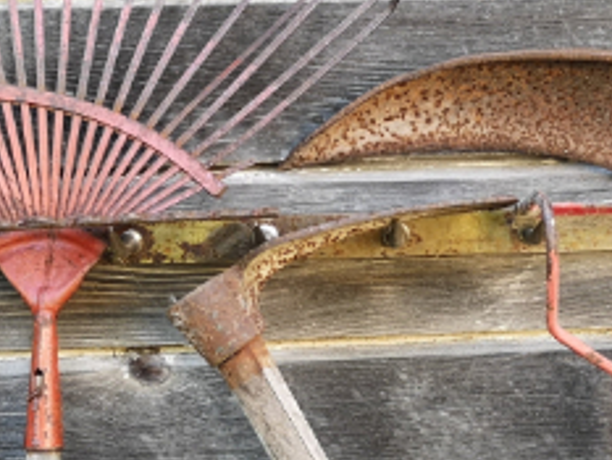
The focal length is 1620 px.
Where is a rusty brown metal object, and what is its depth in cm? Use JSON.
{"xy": [576, 119], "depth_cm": 132.0}
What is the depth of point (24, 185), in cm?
125.8
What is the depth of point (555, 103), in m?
1.32
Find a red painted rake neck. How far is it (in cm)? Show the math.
Location: (45, 298)
Edge pixels: (43, 450), (45, 232)
Size in the image = √((45 − 43)² + (450 − 232)²) = 218 px
True size ≈ 16.7 cm
Distance = focal length × true size ÷ size in the image = 1620 × 16.7 ÷ 218 = 124.1 cm
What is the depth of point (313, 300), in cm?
136.6
